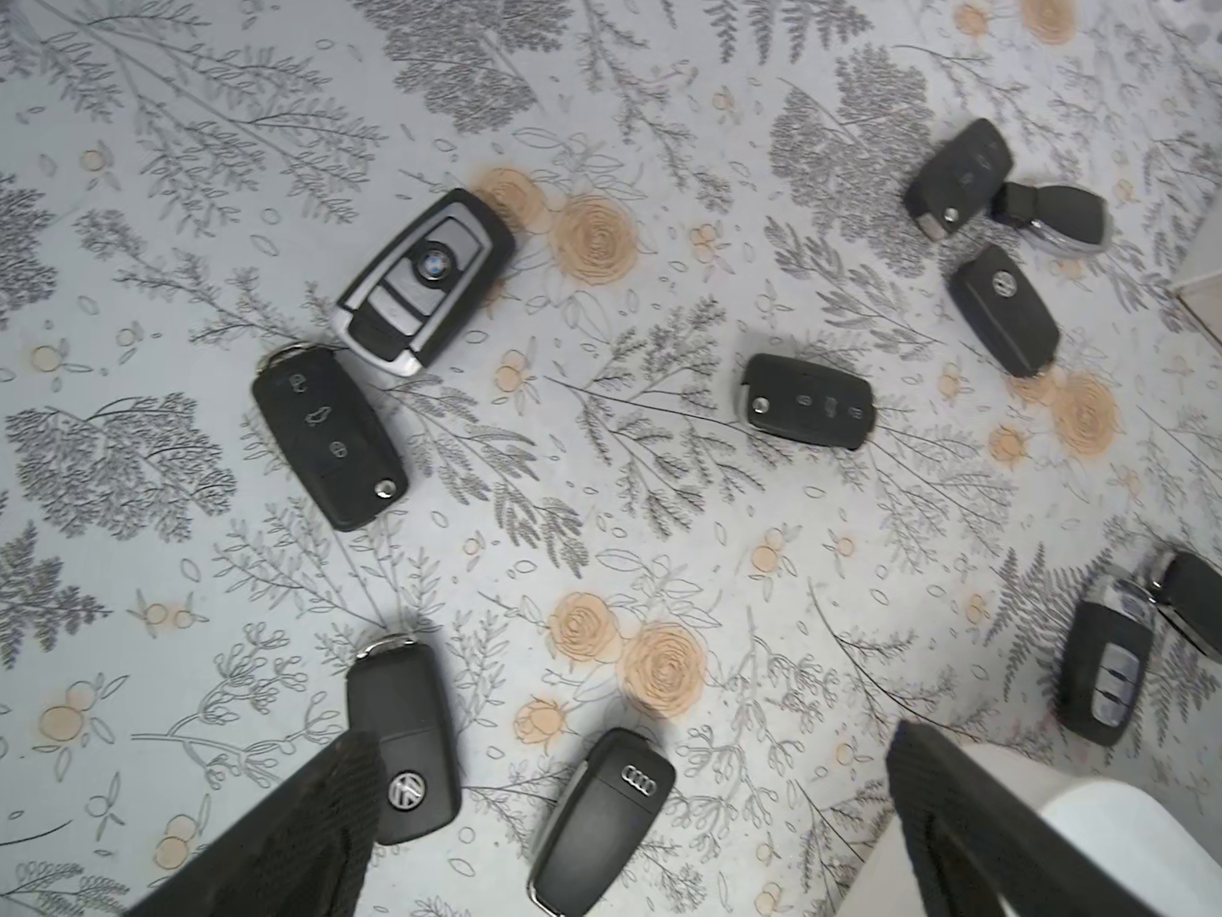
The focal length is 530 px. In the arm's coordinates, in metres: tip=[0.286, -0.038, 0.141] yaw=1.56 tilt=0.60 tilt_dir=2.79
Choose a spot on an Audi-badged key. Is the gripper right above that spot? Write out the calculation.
Audi-badged key: at (603, 823)
Going straight down, the gripper lands at: (556, 607)
Gap right in the image ~ 0.017 m
Gap up in the image ~ -0.074 m
Image right, in the arm's axes = (cos(yaw), sin(yaw)) = (cos(1.56), sin(1.56)) = (0.011, 1.000)
Image up, in the arm's axes = (-sin(yaw), cos(yaw)) = (-1.000, 0.011)
Move = gap right * image right + gap up * image up = 0.017 * (0.011, 1.000) + (-0.074) * (-1.000, 0.011) = (0.074, 0.016) m
Goal = tip + move = (0.286, -0.038) + (0.074, 0.016) = (0.360, -0.022) m
Length of the move = sqrt(0.074**2 + 0.016**2) = 0.076 m
Lined up (within 0.02 m)? 0.076 >= 0.02, so no
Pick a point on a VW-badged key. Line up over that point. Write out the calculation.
VW-badged key: at (401, 758)
Going straight down, the gripper lands at: (556, 607)
Gap right in the image ~ -0.058 m
Gap up in the image ~ -0.046 m
Image right, in the arm's axes = (cos(yaw), sin(yaw)) = (cos(1.56), sin(1.56)) = (0.011, 1.000)
Image up, in the arm's axes = (-sin(yaw), cos(yaw)) = (-1.000, 0.011)
Move = gap right * image right + gap up * image up = -0.058 * (0.011, 1.000) + (-0.046) * (-1.000, 0.011) = (0.045, -0.059) m
Goal = tip + move = (0.286, -0.038) + (0.045, -0.059) = (0.331, -0.097) m
Length of the move = sqrt(0.045**2 + (-0.059)**2) = 0.074 m
Already lined up (within 0.02 m)? 0.074 >= 0.02, so no
